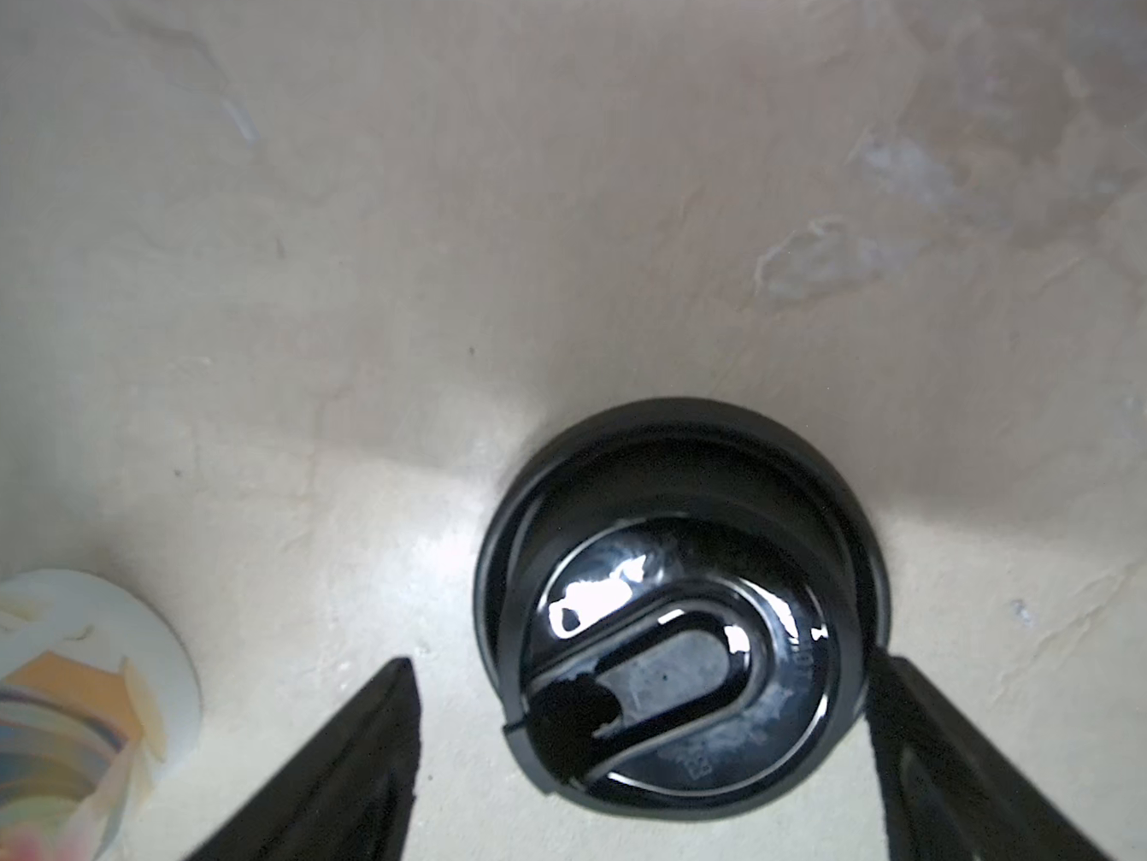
To grasp the black lid, the gripper must open about 0.091 meters.
From the lens, the black lid is about 0.111 meters away.
